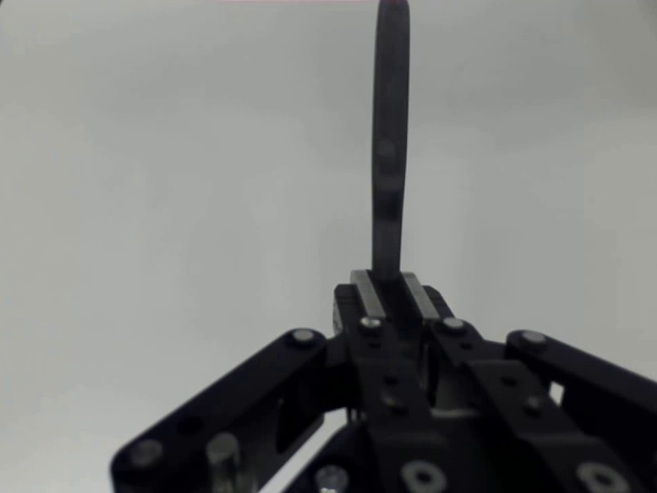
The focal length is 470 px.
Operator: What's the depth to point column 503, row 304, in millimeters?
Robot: Roughly 235 millimeters from the viewpoint.
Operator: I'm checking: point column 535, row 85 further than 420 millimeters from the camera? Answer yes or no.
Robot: No.
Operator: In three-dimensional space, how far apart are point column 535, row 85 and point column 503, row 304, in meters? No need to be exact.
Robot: Straight line: 0.10 meters.
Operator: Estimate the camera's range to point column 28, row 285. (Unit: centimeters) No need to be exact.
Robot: Looks like 28 centimeters.
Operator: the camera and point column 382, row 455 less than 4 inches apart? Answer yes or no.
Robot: Yes.
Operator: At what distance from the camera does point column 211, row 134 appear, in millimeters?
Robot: Point column 211, row 134 sits about 254 millimeters away.
